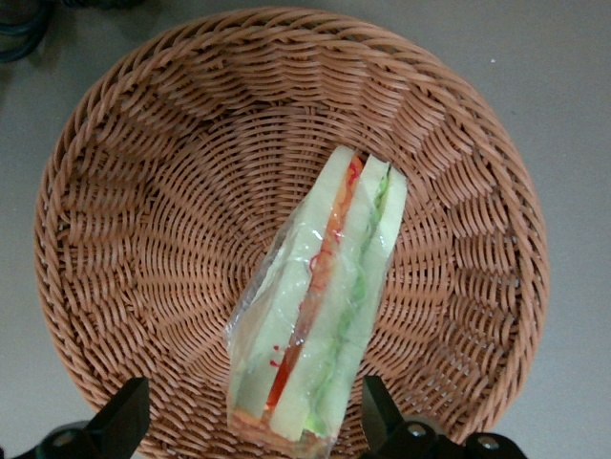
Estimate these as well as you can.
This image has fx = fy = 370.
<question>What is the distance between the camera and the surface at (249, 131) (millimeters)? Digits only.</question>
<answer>240</answer>
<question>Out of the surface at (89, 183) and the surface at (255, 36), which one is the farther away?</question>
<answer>surface at (89, 183)</answer>
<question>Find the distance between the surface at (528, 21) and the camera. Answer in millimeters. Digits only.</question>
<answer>219</answer>
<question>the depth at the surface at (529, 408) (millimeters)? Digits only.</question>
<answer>267</answer>
